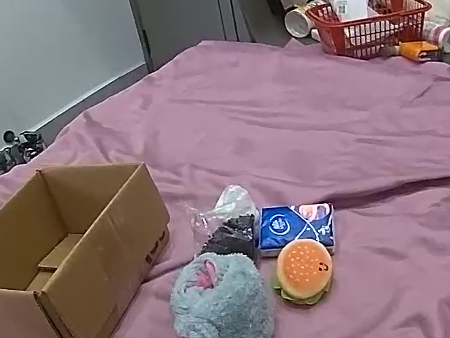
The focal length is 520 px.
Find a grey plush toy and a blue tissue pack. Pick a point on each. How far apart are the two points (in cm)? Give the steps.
Grey plush toy: pixel (220, 303), depth ≈ 39.0 cm
Blue tissue pack: pixel (310, 221), depth ≈ 48.8 cm
Offset in the image plane ≈ 10.6 cm
Depth offset = 48.8 − 39.0 = 9.8 cm
Distance = √(offset in the image plane² + depth offset²) = √(10.6² + 9.8²) = 14.4 cm
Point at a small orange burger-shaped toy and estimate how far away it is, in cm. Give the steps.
Position in the image: (302, 277)
Edges: (298, 303), (309, 239)
Size in the image = √((309 − 298)² + (303 − 239)²) = 65 px
True size ≈ 5.8 cm
Distance = focal length × true size / size in the image = 520 × 5.8 / 65 = 46.4 cm
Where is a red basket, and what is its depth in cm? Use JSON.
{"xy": [398, 22], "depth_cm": 80.7}
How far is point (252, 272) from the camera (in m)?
0.41
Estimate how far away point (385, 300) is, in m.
0.43
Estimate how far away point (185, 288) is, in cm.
41.3
